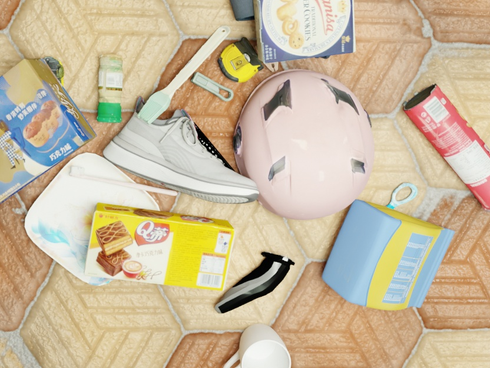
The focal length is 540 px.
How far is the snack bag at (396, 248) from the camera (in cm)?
91.5
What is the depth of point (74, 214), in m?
0.91
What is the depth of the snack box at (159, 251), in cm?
88.8
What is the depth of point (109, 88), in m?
0.87
